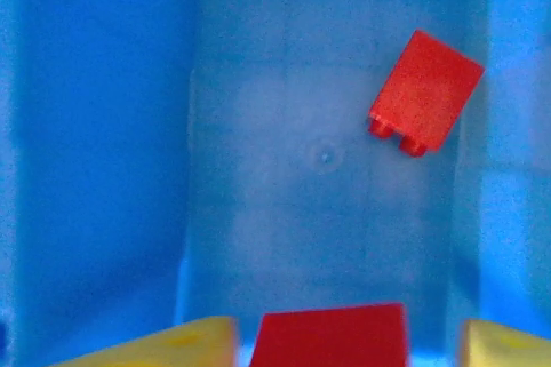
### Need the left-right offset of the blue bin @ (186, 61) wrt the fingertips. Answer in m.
0.072 m left

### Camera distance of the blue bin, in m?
roughly 0.199 m

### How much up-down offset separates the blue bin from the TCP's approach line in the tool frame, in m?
0.029 m up

